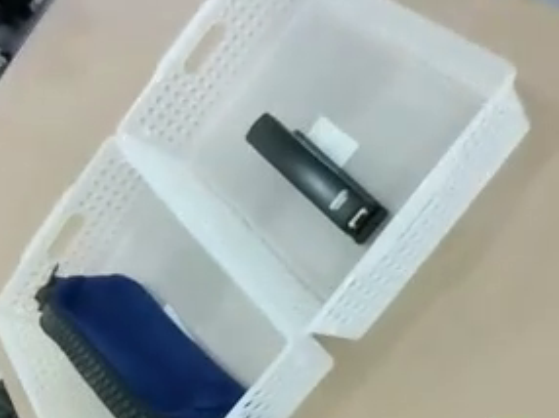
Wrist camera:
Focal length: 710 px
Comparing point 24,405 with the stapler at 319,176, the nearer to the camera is the stapler at 319,176.
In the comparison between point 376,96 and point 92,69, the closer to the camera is point 376,96.
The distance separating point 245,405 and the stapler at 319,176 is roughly 17.1 cm.
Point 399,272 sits 46.5 cm from the camera.
